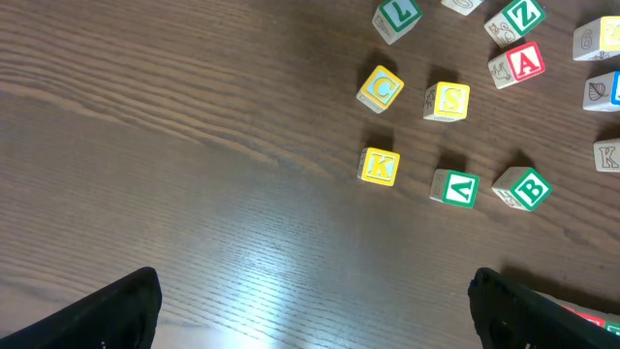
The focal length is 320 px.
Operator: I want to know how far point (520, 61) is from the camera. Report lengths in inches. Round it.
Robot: 11 inches
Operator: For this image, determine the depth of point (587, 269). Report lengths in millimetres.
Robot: 320 millimetres
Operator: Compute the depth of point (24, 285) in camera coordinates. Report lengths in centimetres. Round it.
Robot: 32 centimetres
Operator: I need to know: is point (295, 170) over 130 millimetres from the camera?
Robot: yes
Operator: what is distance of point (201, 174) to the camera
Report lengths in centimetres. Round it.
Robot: 32 centimetres
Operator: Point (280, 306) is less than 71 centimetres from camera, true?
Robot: yes
